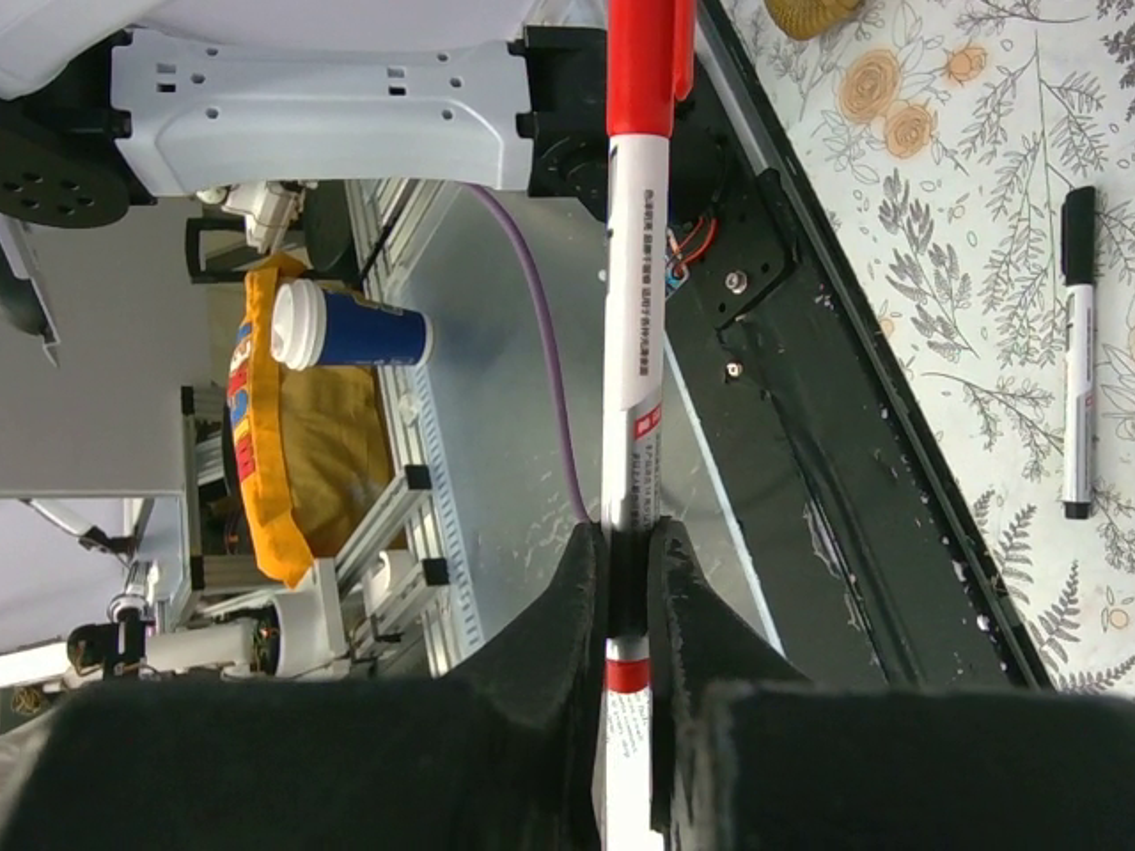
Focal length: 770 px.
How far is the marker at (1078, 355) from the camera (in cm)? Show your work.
True span: about 14.1 cm
Opposite edges: (1078, 188), (1078, 518)
Apparent span = 518 - 188 = 330 px
Distance = focal length * true span / apparent span = 770 * 14.1 / 330 = 32.9 cm
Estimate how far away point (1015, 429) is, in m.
0.352
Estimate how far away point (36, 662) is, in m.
0.842
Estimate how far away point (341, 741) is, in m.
0.032
